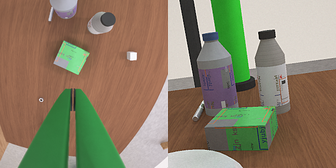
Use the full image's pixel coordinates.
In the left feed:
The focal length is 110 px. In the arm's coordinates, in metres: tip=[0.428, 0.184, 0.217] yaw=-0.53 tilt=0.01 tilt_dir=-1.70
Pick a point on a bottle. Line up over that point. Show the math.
Bottle: at (100, 23)
Spot straight below the gripper: (73, 58)
Error right in the image ≈ 0.058 m
Error up in the image ≈ 0.098 m
Image right, in the arm's axes = (cos(yaw), sin(yaw)) = (cos(-0.53), sin(-0.53)) = (0.863, -0.506)
Image up, in the arm's axes = (-sin(yaw), cos(yaw)) = (0.506, 0.863)
Move = error right × image right + error up × image up = 0.058 × (0.863, -0.506) + 0.098 × (0.506, 0.863) = (0.100, 0.055) m
Target = tip + move = (0.428, 0.184) + (0.100, 0.055) = (0.528, 0.239) m
Length of the move = √(0.100² + 0.055²) = 0.114 m
Already lined up (within 0.02 m)? 0.114 ≥ 0.02, so no
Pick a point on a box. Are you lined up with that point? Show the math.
Box: at (71, 57)
Spot straight below the gripper: (73, 58)
Error right in the image ≈ -0.006 m
Error up in the image ≈ 0.002 m
Image right, in the arm's axes = (cos(yaw), sin(yaw)) = (cos(-0.53), sin(-0.53)) = (0.863, -0.506)
Image up, in the arm's axes = (-sin(yaw), cos(yaw)) = (0.506, 0.863)
Move = error right × image right + error up × image up = -0.006 × (0.863, -0.506) + 0.002 × (0.506, 0.863) = (-0.004, 0.005) m
Target = tip + move = (0.428, 0.184) + (-0.004, 0.005) = (0.424, 0.189) m
Length of the move = √((-0.004)² + 0.005²) = 0.006 m
Lined up (within 0.02 m)? 0.006 < 0.02, so yes
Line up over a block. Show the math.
Block: at (131, 55)
Spot straight below the gripper: (73, 58)
Error right in the image ≈ 0.201 m
Error up in the image ≈ 0.019 m
Image right, in the arm's axes = (cos(yaw), sin(yaw)) = (cos(-0.53), sin(-0.53)) = (0.863, -0.506)
Image up, in the arm's axes = (-sin(yaw), cos(yaw)) = (0.506, 0.863)
Move = error right × image right + error up × image up = 0.201 × (0.863, -0.506) + 0.019 × (0.506, 0.863) = (0.183, -0.085) m
Target = tip + move = (0.428, 0.184) + (0.183, -0.085) = (0.611, 0.099) m
Length of the move = √(0.183² + (-0.085)²) = 0.202 m
Already lined up (within 0.02 m)? 0.202 ≥ 0.02, so no
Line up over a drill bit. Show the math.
Drill bit: at (51, 14)
Spot straight below the gripper: (73, 58)
Error right in the image ≈ -0.072 m
Error up in the image ≈ 0.143 m
Image right, in the arm's axes = (cos(yaw), sin(yaw)) = (cos(-0.53), sin(-0.53)) = (0.863, -0.506)
Image up, in the arm's axes = (-sin(yaw), cos(yaw)) = (0.506, 0.863)
Move = error right × image right + error up × image up = -0.072 × (0.863, -0.506) + 0.143 × (0.506, 0.863) = (0.010, 0.160) m
Target = tip + move = (0.428, 0.184) + (0.010, 0.160) = (0.438, 0.344) m
Length of the move = √(0.010² + 0.160²) = 0.160 m
Already lined up (within 0.02 m)? 0.160 ≥ 0.02, so no
